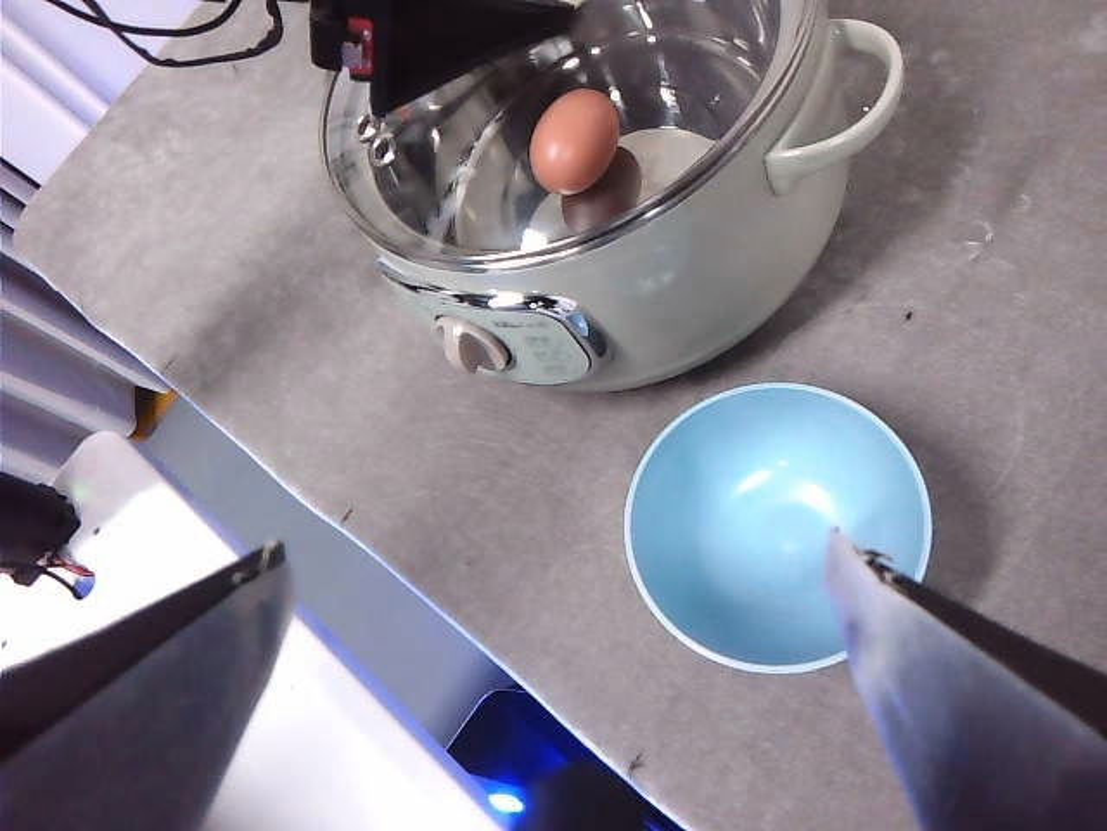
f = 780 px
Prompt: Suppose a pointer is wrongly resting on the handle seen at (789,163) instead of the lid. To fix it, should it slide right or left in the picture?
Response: Left

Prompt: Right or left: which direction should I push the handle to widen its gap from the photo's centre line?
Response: Right

